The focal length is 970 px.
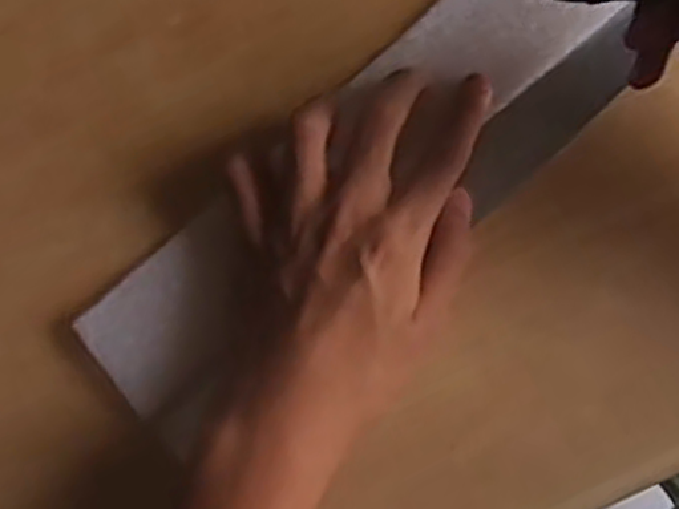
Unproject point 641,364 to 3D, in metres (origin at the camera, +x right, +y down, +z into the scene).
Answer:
(0.119, 0.042, 0.385)

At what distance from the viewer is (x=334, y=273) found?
36.6 centimetres

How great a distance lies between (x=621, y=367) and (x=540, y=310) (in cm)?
3.8

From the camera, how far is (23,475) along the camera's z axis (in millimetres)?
417

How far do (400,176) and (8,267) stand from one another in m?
0.173

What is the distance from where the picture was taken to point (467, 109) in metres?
0.398

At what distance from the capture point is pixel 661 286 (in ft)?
1.273

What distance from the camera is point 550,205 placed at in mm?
392

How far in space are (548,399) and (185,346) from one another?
14.6 cm

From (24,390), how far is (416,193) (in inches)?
7.19

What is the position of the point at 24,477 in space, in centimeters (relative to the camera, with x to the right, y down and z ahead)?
(-12.6, 8.7, 41.6)

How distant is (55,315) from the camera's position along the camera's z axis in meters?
0.425

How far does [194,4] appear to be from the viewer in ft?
1.435

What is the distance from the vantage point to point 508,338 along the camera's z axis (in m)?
0.386

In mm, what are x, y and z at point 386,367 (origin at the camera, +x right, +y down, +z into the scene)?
(18, 40, 366)

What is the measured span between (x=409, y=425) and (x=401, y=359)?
0.112 feet

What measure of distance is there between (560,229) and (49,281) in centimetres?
21.5

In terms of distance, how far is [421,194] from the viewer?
0.381 m
